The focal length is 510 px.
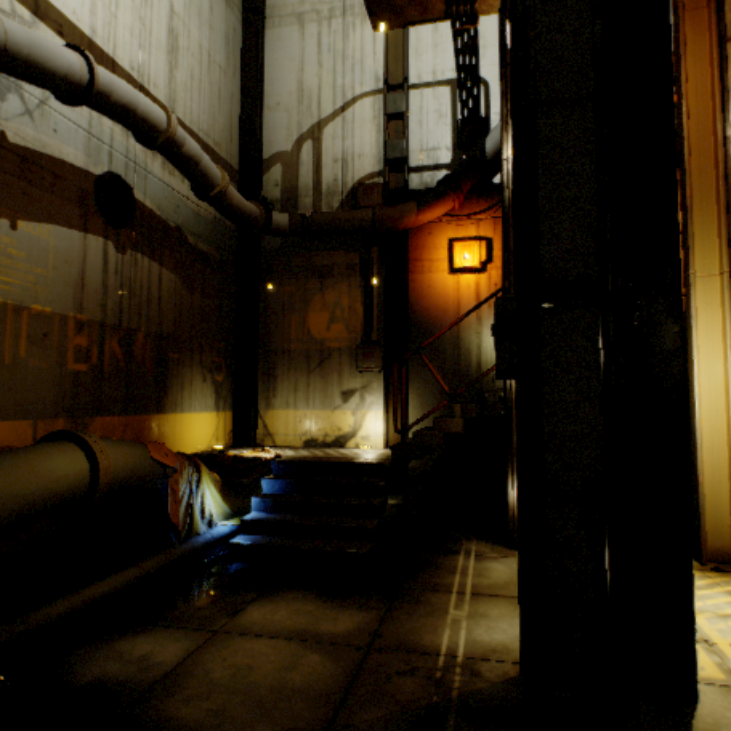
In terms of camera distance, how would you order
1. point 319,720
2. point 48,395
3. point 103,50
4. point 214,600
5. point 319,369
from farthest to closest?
point 319,369
point 103,50
point 48,395
point 214,600
point 319,720

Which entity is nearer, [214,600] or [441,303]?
[214,600]

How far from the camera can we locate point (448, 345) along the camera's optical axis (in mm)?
10594

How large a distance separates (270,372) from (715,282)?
8.45 metres

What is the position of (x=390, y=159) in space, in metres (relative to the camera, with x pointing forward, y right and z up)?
(10.92, 0.55, 4.40)

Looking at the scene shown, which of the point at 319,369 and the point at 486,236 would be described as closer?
the point at 486,236

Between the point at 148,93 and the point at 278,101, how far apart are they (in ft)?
12.7

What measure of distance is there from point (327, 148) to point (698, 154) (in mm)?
7323

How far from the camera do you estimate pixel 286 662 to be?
437 centimetres

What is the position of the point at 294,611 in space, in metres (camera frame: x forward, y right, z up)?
(5.42, -0.74, -2.58)

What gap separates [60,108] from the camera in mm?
6981

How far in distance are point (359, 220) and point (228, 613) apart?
757 centimetres

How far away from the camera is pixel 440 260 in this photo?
10752 mm

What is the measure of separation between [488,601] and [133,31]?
390 inches

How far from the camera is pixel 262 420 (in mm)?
11480

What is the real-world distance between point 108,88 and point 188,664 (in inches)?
245

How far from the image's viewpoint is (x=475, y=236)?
10608 mm

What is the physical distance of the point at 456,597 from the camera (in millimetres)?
5771

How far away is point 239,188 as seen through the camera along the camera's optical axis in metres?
11.8

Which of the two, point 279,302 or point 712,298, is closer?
point 712,298

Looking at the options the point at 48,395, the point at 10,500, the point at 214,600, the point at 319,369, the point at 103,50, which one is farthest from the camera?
the point at 319,369

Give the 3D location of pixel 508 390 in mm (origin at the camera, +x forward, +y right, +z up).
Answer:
(7762, 2204, -379)

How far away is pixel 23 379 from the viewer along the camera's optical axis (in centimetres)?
641
